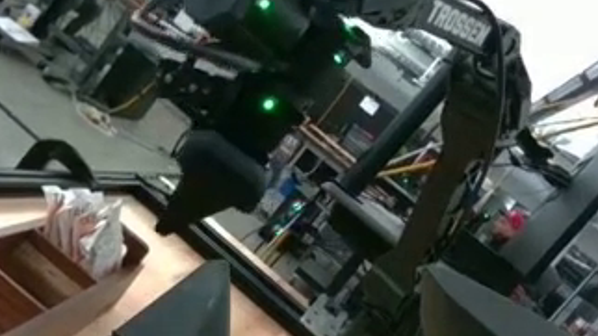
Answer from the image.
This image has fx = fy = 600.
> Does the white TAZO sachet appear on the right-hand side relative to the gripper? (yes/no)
No.
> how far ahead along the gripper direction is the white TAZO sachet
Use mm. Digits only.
376
